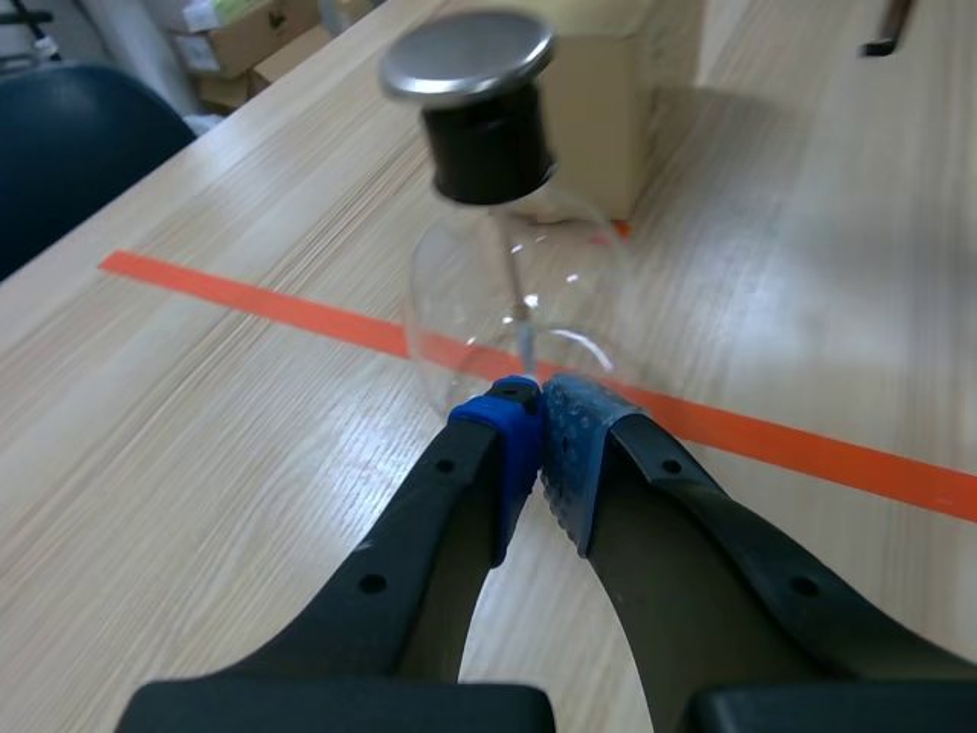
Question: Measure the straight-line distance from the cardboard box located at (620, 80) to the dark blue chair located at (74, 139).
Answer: 451 mm

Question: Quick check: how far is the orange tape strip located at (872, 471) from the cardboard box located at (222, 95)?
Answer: 2329 mm

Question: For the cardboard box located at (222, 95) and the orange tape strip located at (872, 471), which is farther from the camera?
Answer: the cardboard box

